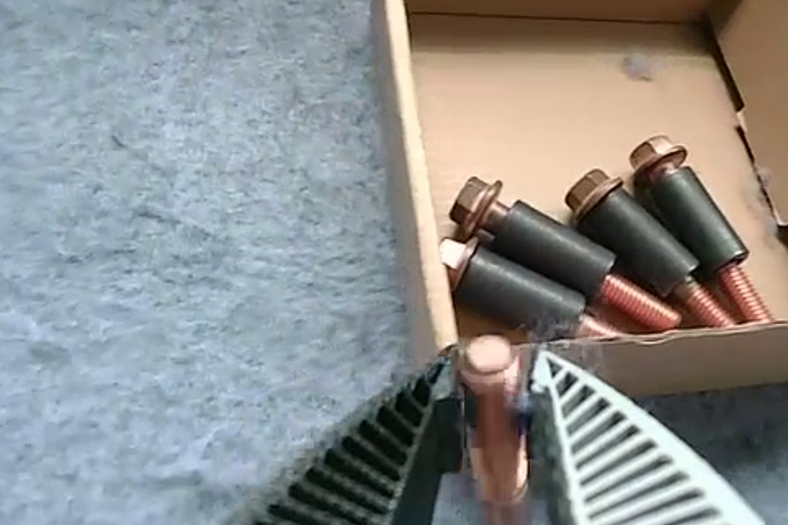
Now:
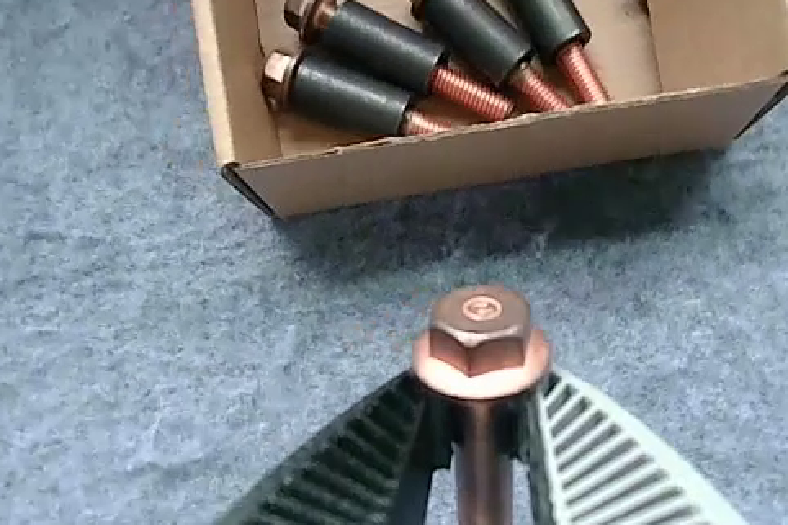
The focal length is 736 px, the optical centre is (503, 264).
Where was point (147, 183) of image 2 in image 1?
[281, 196]
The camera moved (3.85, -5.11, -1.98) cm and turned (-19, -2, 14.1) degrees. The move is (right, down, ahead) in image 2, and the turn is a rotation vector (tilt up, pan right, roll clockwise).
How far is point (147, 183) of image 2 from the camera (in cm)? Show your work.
Same point in image 1: (281, 196)
Lens distortion: small
Corrected for the turn = (281, 196) rotated by (19, 2, -14.1) degrees = (251, -3)
Shift in y = -3 − 183 = -186 px
Pixels from centre = -3 − 264 = -267 px
Depth = (focal length × move down − pixels from centre × move ahead) ÷ shift = (736 × (-5.11) − (-267) × (-1.98)) ÷ (-186) = (-3760.96 − 528.66) ÷ (-186) = -4289.62 ÷ (-186) = 23.1 cm
